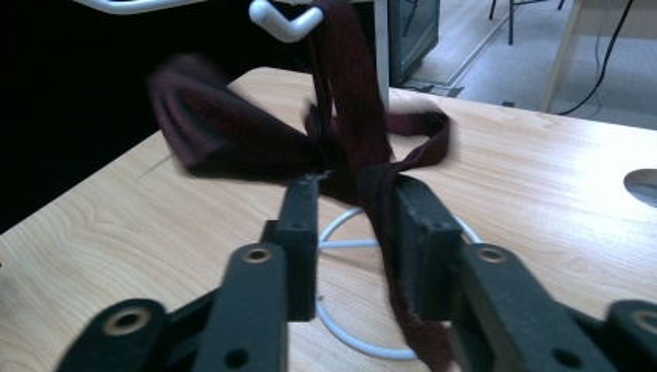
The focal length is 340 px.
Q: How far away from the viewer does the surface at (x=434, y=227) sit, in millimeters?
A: 74
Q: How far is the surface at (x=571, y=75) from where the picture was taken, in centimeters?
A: 150.5
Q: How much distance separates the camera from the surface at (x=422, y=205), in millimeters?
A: 84
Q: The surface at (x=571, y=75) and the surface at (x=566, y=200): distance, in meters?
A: 1.606
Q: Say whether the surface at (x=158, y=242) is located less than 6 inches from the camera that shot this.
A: no
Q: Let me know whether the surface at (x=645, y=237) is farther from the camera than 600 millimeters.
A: no
